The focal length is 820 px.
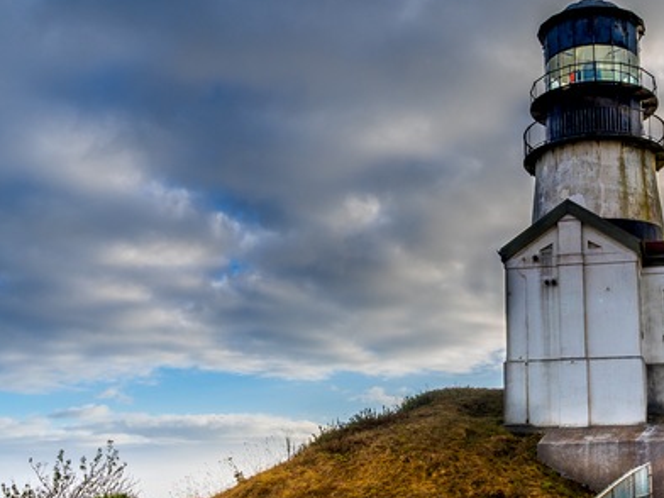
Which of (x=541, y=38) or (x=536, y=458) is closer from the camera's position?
(x=536, y=458)

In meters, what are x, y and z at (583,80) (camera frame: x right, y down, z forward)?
(8.21, -5.49, 26.73)

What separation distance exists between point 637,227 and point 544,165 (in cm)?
371

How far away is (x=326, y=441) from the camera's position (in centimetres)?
2521

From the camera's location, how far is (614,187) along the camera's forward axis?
26272 mm

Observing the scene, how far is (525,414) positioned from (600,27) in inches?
519

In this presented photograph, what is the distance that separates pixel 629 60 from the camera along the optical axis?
27248 millimetres

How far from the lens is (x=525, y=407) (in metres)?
22.9

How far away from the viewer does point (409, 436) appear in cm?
2267

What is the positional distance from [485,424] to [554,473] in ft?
12.0

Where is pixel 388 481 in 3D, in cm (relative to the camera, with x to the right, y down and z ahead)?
(137, 563, 1966)

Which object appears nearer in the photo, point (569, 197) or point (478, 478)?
point (478, 478)

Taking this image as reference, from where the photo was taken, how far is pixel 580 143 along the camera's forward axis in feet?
87.3

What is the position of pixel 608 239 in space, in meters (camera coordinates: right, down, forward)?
(7.86, -0.26, 23.05)

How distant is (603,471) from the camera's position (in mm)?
19891

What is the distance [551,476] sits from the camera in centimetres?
2001

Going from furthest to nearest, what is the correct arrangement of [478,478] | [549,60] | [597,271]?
1. [549,60]
2. [597,271]
3. [478,478]

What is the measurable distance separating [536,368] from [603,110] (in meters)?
9.29

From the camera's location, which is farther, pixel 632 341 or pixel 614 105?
pixel 614 105

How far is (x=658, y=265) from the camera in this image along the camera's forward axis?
961 inches

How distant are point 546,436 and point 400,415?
635cm

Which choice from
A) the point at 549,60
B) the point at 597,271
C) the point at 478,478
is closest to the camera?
the point at 478,478

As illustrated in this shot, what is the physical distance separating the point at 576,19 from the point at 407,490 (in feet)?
55.9
